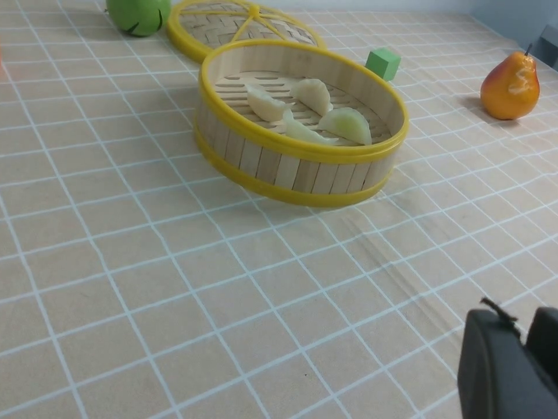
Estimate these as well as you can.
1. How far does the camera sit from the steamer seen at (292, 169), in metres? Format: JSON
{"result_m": 0.478}
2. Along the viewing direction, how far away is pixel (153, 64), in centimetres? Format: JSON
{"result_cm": 64.1}
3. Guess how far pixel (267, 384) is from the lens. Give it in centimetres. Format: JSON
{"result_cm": 35.0}
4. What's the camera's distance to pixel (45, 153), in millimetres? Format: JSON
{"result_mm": 478}
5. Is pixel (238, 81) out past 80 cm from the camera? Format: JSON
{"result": false}
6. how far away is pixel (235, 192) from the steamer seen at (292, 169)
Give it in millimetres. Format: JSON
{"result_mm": 59}
